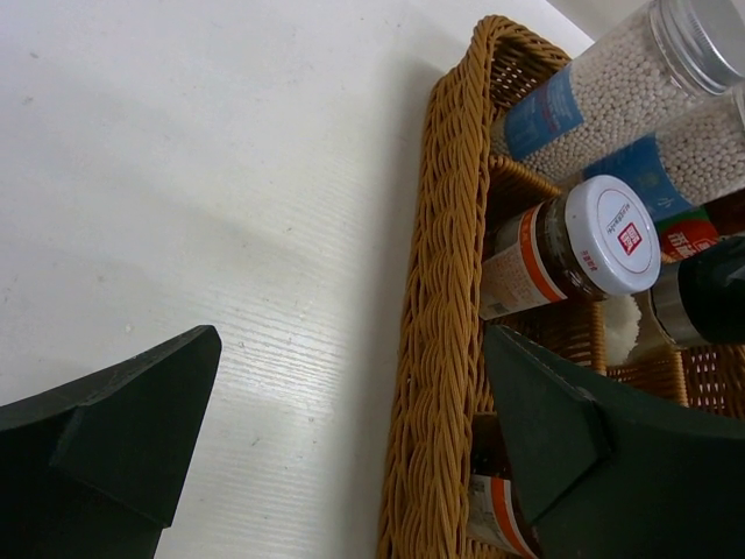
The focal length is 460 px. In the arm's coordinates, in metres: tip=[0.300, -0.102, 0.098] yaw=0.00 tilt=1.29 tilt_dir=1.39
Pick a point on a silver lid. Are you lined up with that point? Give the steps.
Silver lid: pixel (702, 32)
Where the gripper would land if it went straight down: (263, 375)
Error right in the picture ≈ 0.134 m
Error up in the picture ≈ 0.137 m
Picture right, in the arm's axes = (cos(yaw), sin(yaw)) = (cos(0.00), sin(0.00)) = (1.000, 0.000)
Picture up, in the arm's axes = (-sin(yaw), cos(yaw)) = (0.000, 1.000)
Move = error right × picture right + error up × picture up = 0.134 × (1.000, 0.000) + 0.137 × (0.000, 1.000) = (0.134, 0.137) m
Target = tip + move = (0.300, -0.102) + (0.134, 0.137) = (0.434, 0.035) m
Length of the move = √(0.134² + 0.137²) = 0.192 m
Lined up (within 0.02 m)? 0.192 ≥ 0.02, so no
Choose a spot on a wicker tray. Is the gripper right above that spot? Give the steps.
Wicker tray: pixel (469, 189)
Where the gripper would land if it went straight down: (263, 375)
Error right in the picture ≈ 0.081 m
Error up in the picture ≈ 0.093 m
Picture right, in the arm's axes = (cos(yaw), sin(yaw)) = (cos(0.00), sin(0.00)) = (1.000, 0.000)
Picture up, in the arm's axes = (-sin(yaw), cos(yaw)) = (0.000, 1.000)
Move = error right × picture right + error up × picture up = 0.081 × (1.000, 0.000) + 0.093 × (0.000, 1.000) = (0.081, 0.093) m
Target = tip + move = (0.300, -0.102) + (0.081, 0.093) = (0.381, -0.009) m
Length of the move = √(0.081² + 0.093²) = 0.123 m
Lined up (within 0.02 m)? 0.123 ≥ 0.02, so no
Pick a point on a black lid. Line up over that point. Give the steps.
Black lid: pixel (712, 276)
Where the gripper would land if it went straight down: (263, 375)
Error right in the picture ≈ 0.183 m
Error up in the picture ≈ 0.044 m
Picture right, in the arm's axes = (cos(yaw), sin(yaw)) = (cos(0.00), sin(0.00)) = (1.000, 0.000)
Picture up, in the arm's axes = (-sin(yaw), cos(yaw)) = (0.000, 1.000)
Move = error right × picture right + error up × picture up = 0.183 × (1.000, 0.000) + 0.044 × (0.000, 1.000) = (0.183, 0.044) m
Target = tip + move = (0.300, -0.102) + (0.183, 0.044) = (0.483, -0.058) m
Length of the move = √(0.183² + 0.044²) = 0.188 m
Lined up to begin with (within 0.02 m)? 0.188 ≥ 0.02, so no
